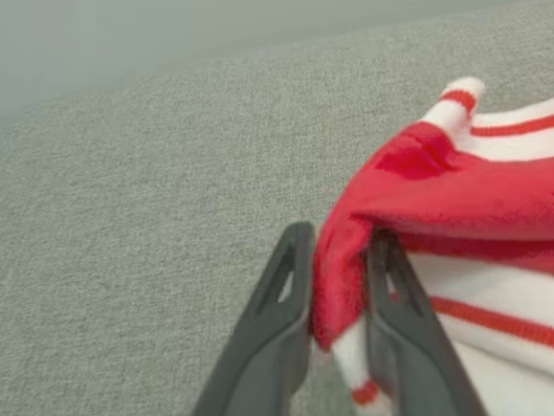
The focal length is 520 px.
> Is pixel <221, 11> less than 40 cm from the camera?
no
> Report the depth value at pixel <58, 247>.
Relative to the camera, pixel <58, 247> sits at a depth of 20.8 cm.
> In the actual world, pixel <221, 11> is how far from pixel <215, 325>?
The segment joining pixel <221, 11> and pixel <215, 325> has a length of 47.2 cm.
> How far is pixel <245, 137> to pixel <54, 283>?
The vector from pixel <245, 137> to pixel <54, 283> has a length of 9.5 cm.
